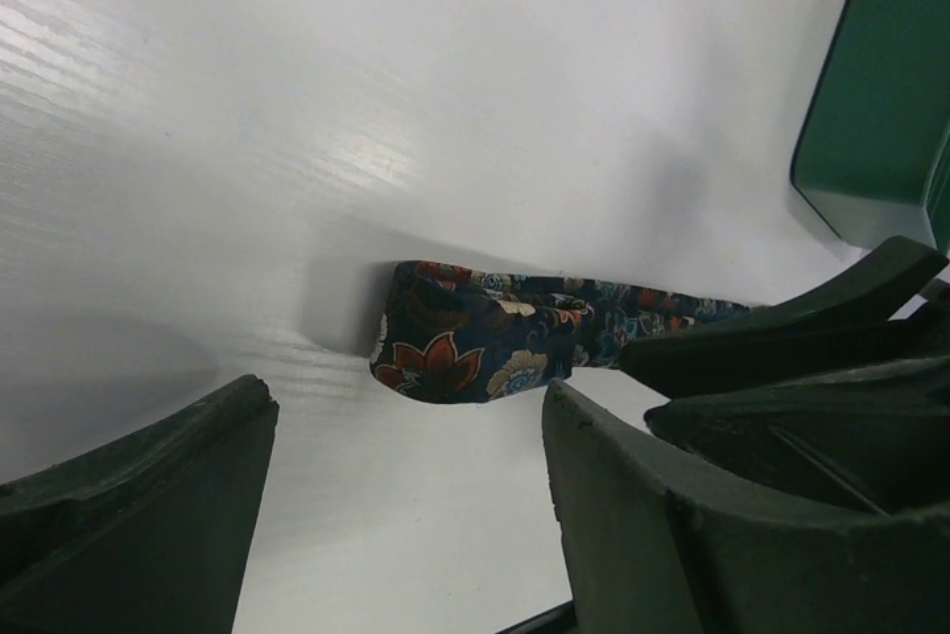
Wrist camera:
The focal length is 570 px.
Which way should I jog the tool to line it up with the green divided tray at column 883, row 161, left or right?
right
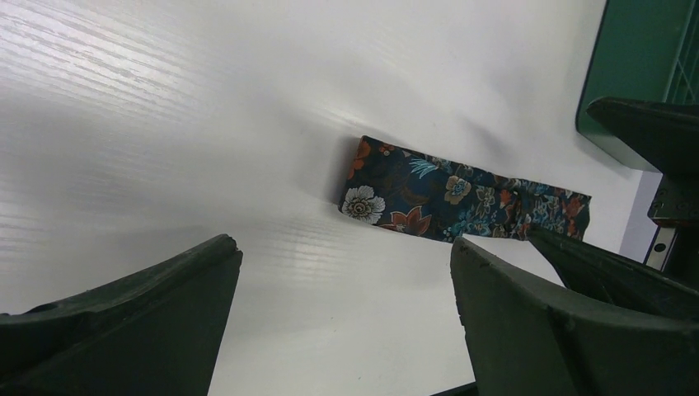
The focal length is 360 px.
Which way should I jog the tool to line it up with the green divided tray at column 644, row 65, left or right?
right
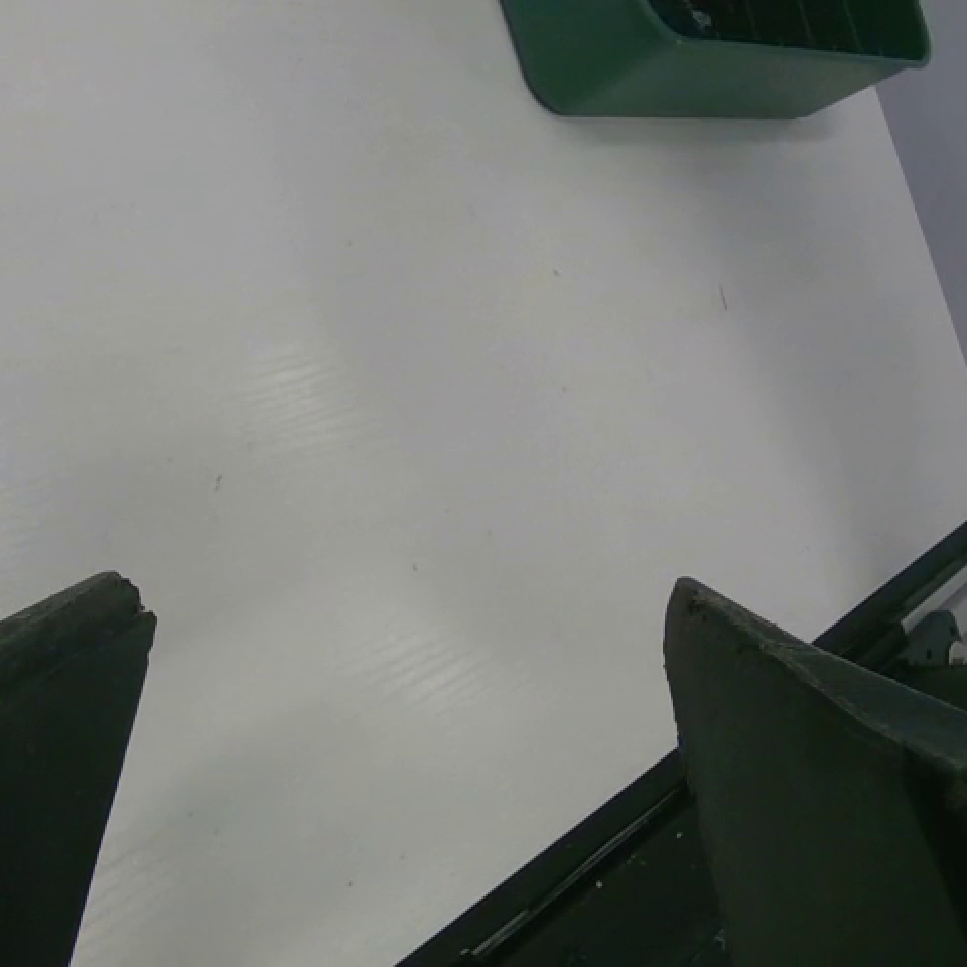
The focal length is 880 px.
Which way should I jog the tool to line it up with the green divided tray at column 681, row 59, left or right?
right
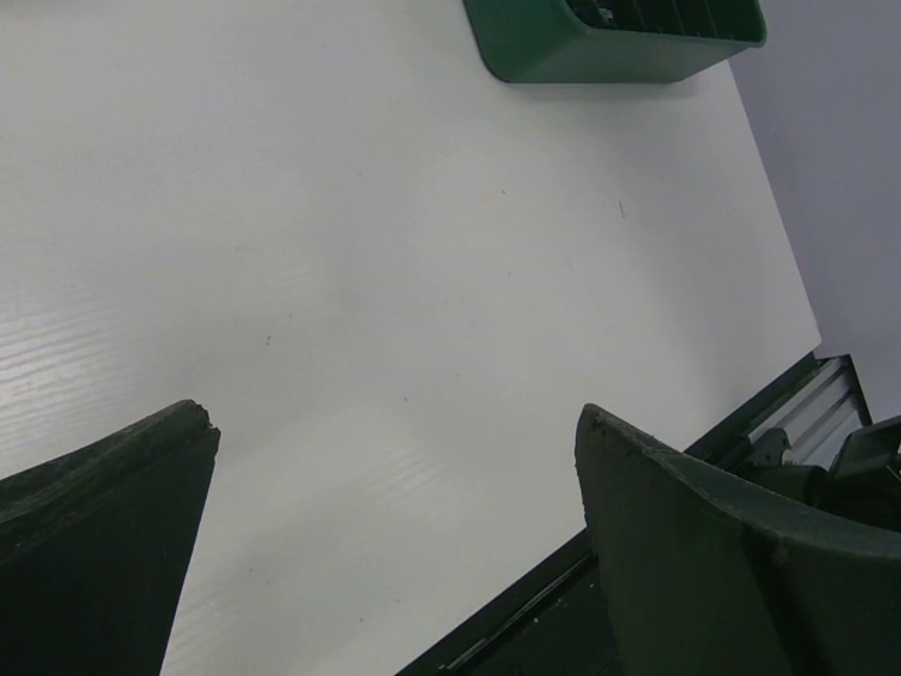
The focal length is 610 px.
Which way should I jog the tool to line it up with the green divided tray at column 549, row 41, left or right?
right
